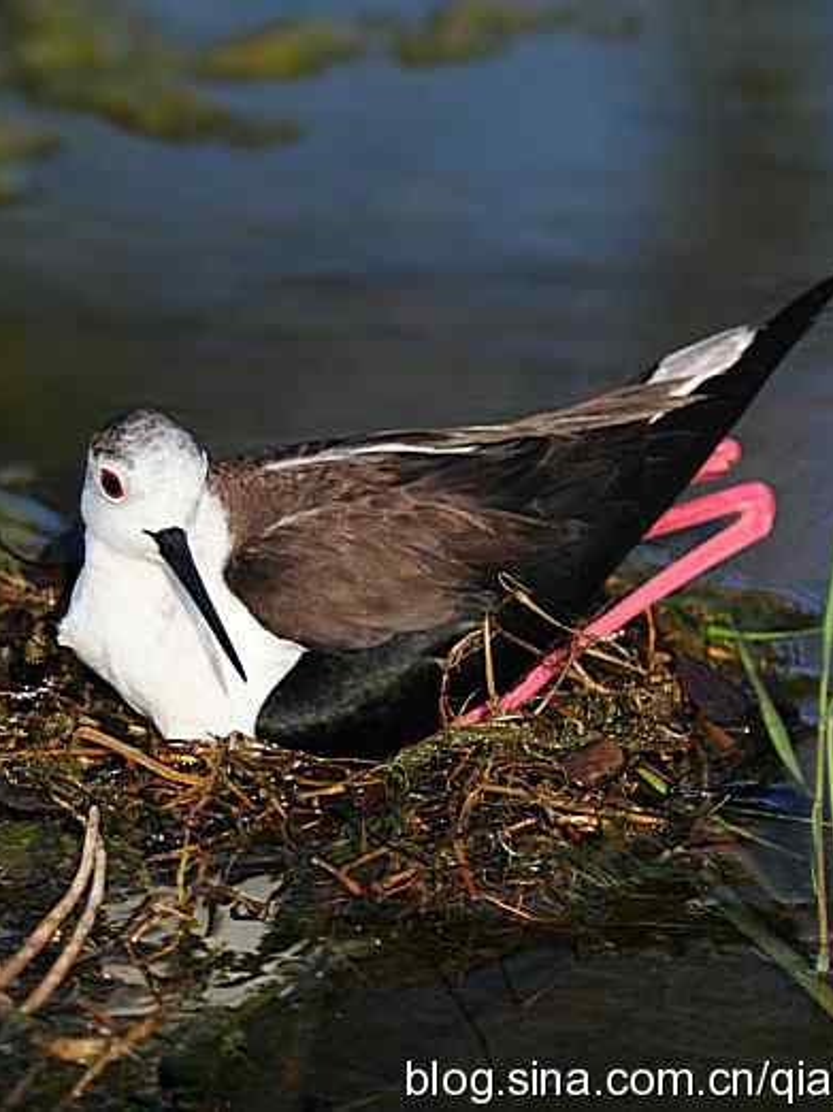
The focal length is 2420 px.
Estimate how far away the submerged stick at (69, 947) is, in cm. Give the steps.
Edges: (107, 852), (31, 1014)
Actual size ~ 29.7 cm
Size in the image = sqrt((107 - 31)**2 + (1014 - 852)**2) = 179 px
Depth = focal length * actual size / size in the image = 2420 * 29.7 / 179 = 401.5 cm
